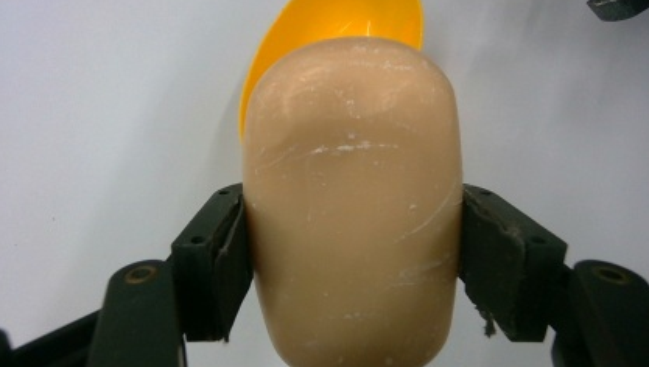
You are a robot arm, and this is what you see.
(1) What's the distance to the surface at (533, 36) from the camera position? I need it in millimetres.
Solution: around 220 millimetres
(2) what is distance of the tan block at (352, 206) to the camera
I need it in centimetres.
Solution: around 7.7 centimetres
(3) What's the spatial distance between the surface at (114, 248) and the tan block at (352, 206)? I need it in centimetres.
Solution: around 20.3 centimetres
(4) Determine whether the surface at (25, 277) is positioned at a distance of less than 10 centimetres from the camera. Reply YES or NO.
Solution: NO
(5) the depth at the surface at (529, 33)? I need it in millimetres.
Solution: around 221 millimetres
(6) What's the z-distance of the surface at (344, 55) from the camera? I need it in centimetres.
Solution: around 7.5 centimetres
